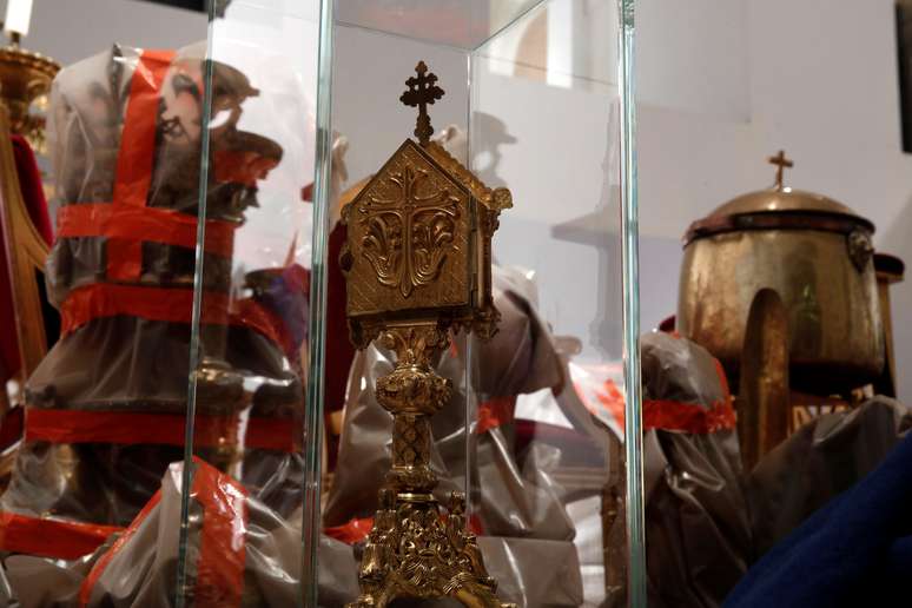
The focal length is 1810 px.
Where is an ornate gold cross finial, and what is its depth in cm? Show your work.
Position in the image: (422, 99)
Edges: (422, 61), (423, 145)
Apparent size = √((423 − 422)² + (145 − 61)²) = 84 px
Actual size ≈ 7.4 cm
Depth = focal length × actual size ÷ apparent size = 1810 × 7.4 ÷ 84 = 159.5 cm
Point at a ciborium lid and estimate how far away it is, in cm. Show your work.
Position in the image: (779, 211)
Edges: (687, 230), (868, 220)
Apparent size = √((868 − 687)² + (230 − 220)²) = 181 px
Actual size ≈ 29.2 cm
Depth = focal length × actual size ÷ apparent size = 1810 × 29.2 ÷ 181 = 292.0 cm
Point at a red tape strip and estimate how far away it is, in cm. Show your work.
Position in the image: (154, 429)
Edges: (25, 424), (293, 434)
Apparent size = √((293 − 25)² + (434 − 424)²) = 268 px
Actual size ≈ 33.3 cm
Depth = focal length × actual size ÷ apparent size = 1810 × 33.3 ÷ 268 = 224.9 cm
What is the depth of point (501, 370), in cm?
185.7
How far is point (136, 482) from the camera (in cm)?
226.7
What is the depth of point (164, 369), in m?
2.264
